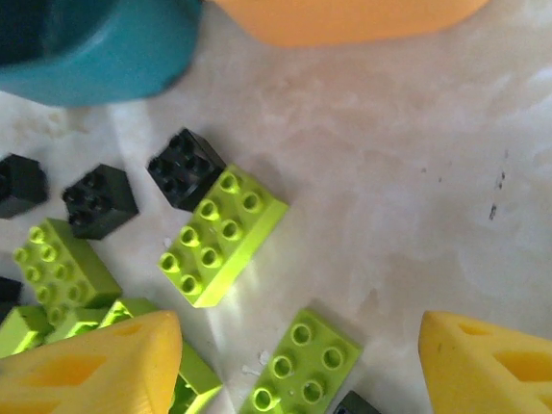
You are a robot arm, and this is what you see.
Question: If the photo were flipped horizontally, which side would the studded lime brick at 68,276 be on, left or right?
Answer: right

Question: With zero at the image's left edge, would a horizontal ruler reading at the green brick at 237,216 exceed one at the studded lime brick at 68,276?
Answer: yes

